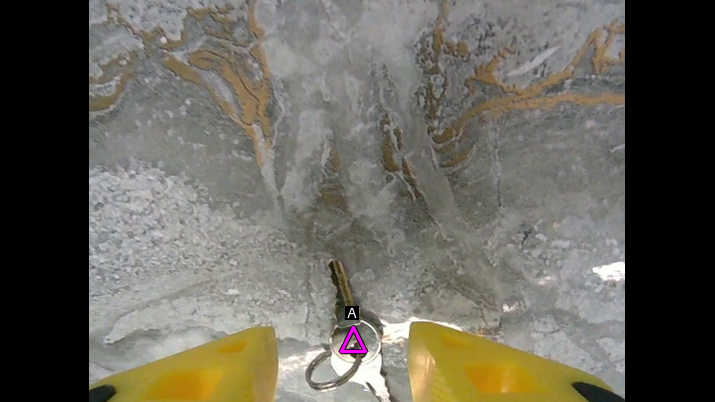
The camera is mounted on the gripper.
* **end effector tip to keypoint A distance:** 14 millimetres.
